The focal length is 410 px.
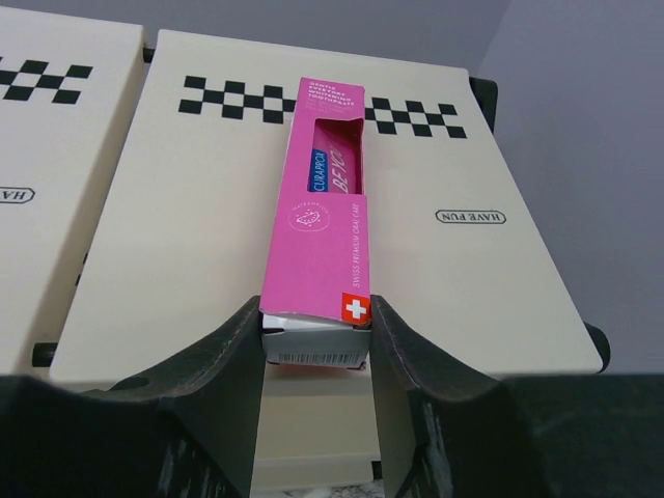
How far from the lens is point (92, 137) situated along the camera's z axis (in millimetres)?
211

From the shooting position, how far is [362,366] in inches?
5.54

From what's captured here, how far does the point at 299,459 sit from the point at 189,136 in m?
0.258

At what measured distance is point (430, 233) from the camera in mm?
215

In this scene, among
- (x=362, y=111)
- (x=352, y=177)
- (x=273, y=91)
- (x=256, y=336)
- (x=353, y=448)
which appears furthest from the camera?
(x=353, y=448)

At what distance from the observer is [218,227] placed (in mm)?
193

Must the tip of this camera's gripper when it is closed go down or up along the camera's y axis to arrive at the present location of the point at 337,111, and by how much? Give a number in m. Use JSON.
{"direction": "up", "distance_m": 0.090}

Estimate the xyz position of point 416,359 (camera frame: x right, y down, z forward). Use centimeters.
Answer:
(1.7, 2.3, 8.7)

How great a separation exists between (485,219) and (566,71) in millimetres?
184

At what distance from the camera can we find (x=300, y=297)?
0.128m

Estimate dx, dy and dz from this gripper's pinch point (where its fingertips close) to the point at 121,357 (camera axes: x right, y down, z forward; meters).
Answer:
(-0.073, 0.020, 0.000)

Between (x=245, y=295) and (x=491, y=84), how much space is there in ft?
0.857

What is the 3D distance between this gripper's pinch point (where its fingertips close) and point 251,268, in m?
0.048

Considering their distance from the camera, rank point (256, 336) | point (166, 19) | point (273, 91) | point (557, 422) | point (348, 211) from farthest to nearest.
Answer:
point (166, 19) > point (273, 91) > point (348, 211) > point (256, 336) > point (557, 422)

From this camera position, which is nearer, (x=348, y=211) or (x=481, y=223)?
(x=348, y=211)

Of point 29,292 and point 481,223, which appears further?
point 481,223

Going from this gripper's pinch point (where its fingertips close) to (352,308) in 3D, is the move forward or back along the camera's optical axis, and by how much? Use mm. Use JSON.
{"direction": "back", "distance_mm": 21}

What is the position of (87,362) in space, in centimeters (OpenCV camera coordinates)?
(-9.0, 4.0, 14.6)

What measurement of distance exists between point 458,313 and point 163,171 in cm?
16.1

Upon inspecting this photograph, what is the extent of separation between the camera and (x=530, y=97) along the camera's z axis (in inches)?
14.13

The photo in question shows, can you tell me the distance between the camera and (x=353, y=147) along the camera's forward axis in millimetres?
200

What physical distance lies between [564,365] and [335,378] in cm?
10.8

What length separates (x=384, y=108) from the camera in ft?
0.902

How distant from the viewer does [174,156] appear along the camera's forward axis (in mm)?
215

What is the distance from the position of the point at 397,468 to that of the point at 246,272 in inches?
4.68

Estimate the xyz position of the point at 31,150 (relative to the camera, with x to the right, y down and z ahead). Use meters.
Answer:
(-0.150, -0.050, 0.199)

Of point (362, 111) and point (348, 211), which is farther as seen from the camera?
point (362, 111)
